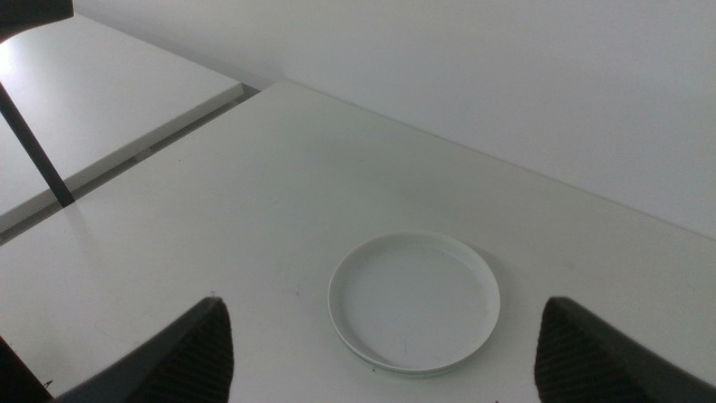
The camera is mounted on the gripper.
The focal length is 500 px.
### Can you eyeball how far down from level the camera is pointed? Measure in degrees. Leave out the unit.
42

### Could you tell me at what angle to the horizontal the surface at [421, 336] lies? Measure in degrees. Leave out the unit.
1

